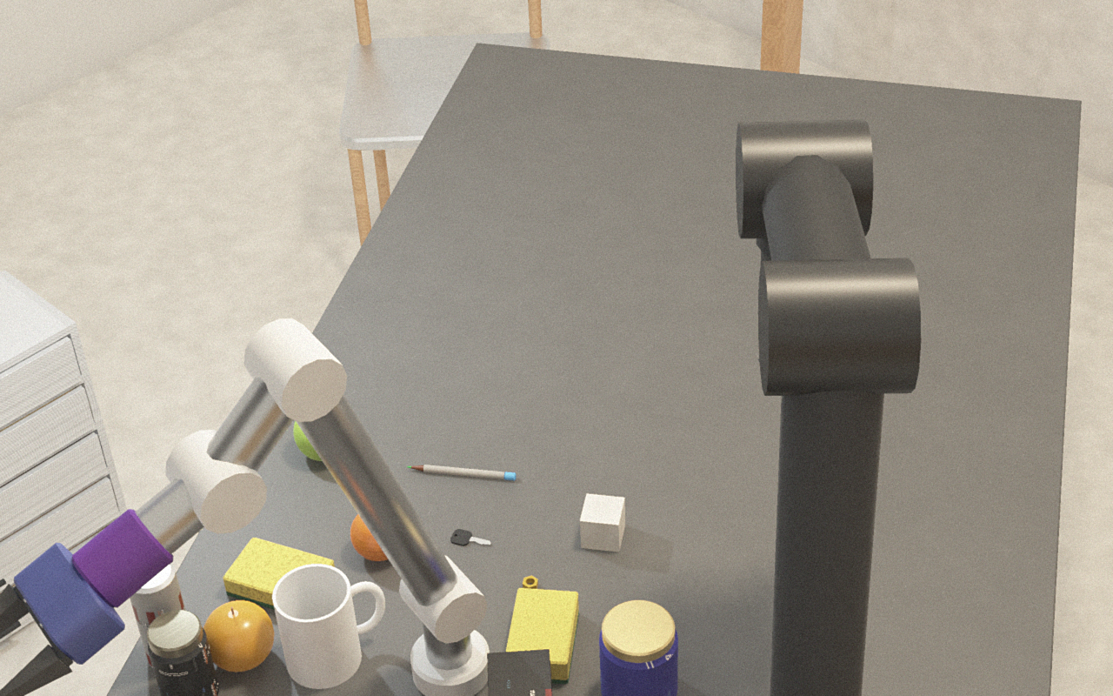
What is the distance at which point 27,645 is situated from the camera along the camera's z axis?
10.465ft

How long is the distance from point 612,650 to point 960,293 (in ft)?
2.805

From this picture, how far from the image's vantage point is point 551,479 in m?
2.136

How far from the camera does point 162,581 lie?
1848mm

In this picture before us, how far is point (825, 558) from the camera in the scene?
148.5 centimetres

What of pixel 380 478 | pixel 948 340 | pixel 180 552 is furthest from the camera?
pixel 180 552

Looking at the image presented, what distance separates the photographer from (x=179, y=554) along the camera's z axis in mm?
3352

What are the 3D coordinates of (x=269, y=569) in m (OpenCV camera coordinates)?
(-0.326, 0.252, 1.998)

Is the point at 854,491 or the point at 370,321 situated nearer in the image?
the point at 854,491

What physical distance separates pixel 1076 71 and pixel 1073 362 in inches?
30.98

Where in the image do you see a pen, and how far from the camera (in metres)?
(465,471), 2.140 metres

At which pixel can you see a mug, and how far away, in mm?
[328,637], 1852 mm

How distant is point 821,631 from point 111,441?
2375 mm

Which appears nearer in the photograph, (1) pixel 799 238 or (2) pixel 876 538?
(1) pixel 799 238

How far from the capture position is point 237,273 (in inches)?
158.86

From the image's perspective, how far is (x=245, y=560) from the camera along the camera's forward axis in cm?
201.0

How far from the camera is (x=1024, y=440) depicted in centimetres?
215.6

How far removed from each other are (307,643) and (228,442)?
1.301 feet

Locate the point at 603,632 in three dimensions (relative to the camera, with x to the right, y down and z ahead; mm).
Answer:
(48, 293, 1810)
